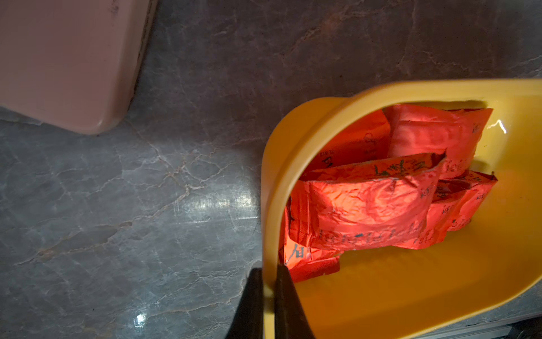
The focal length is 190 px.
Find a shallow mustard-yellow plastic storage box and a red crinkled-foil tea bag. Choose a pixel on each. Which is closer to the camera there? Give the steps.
Shallow mustard-yellow plastic storage box: at (398, 292), depth ≈ 16.0 cm
Red crinkled-foil tea bag: at (360, 206), depth ≈ 10.1 cm
Compare the depths: 10.1 < 16.0
Closer to the camera: red crinkled-foil tea bag
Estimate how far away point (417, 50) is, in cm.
14.1
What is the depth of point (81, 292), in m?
0.166
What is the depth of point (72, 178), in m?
0.134
